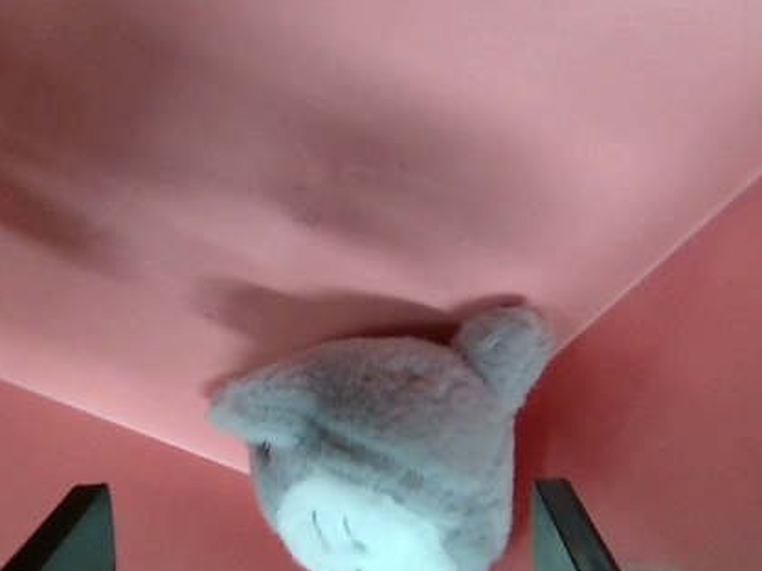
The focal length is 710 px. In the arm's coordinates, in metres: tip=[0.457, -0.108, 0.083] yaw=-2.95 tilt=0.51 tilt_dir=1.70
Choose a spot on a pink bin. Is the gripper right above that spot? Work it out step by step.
Pink bin: at (329, 67)
Spot straight below the gripper: (342, 269)
Gap right in the picture ~ -0.002 m
Gap up in the picture ~ 0.070 m
Picture right, in the arm's axes = (cos(yaw), sin(yaw)) = (cos(-2.95), sin(-2.95)) = (-0.982, -0.190)
Picture up, in the arm's axes = (-sin(yaw), cos(yaw)) = (0.190, -0.982)
Move = gap right * picture right + gap up * picture up = -0.002 * (-0.982, -0.190) + 0.070 * (0.190, -0.982) = (0.015, -0.068) m
Target = tip + move = (0.457, -0.108) + (0.015, -0.068) = (0.472, -0.176) m
Distance to move = sqrt(0.015**2 + (-0.068)**2) = 0.070 m
Lined up (within 0.02 m)? 0.070 >= 0.02, so no
